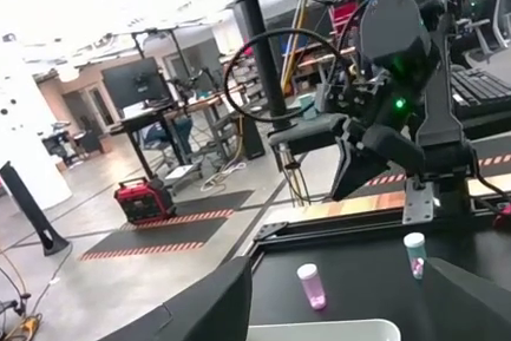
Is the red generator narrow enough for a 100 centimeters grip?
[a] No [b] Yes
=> [b] Yes
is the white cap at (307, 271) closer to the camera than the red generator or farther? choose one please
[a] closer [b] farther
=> [a] closer
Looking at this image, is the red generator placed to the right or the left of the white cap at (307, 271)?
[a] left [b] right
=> [a] left
